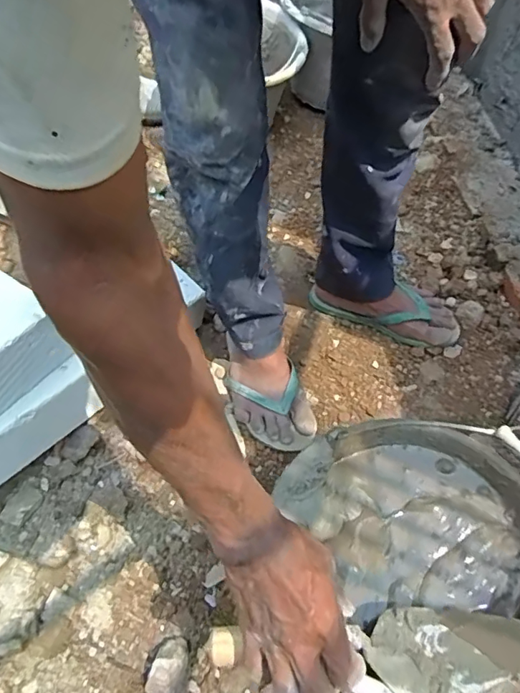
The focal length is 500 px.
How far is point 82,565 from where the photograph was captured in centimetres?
69.6

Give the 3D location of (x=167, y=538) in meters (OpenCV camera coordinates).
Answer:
(-0.136, 0.281, 0.729)

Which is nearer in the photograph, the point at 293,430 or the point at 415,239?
the point at 293,430

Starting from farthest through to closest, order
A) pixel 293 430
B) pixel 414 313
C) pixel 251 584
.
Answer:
pixel 414 313 → pixel 293 430 → pixel 251 584

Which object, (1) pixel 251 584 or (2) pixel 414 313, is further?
(2) pixel 414 313

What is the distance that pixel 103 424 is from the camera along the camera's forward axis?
0.81 meters

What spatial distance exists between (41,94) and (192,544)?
65.9cm

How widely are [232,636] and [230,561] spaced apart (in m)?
0.10

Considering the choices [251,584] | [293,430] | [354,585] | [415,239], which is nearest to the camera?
[251,584]

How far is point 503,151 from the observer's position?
112.5 cm

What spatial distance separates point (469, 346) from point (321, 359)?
10.42 inches

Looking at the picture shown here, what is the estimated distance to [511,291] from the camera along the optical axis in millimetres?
948

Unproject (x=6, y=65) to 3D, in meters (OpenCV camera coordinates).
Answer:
(-0.088, -0.098, 0.171)

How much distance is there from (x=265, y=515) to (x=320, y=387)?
0.50 m

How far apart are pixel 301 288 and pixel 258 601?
0.68 m

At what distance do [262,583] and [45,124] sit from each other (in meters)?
0.34

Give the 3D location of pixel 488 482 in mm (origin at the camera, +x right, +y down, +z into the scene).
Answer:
(267, 160, 594)

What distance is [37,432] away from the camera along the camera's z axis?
0.71 meters

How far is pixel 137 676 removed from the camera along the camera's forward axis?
642 millimetres

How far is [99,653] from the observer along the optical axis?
0.65 m

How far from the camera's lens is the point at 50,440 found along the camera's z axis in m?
0.75

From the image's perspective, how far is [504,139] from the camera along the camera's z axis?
1134 mm

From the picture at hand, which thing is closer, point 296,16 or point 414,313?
point 414,313
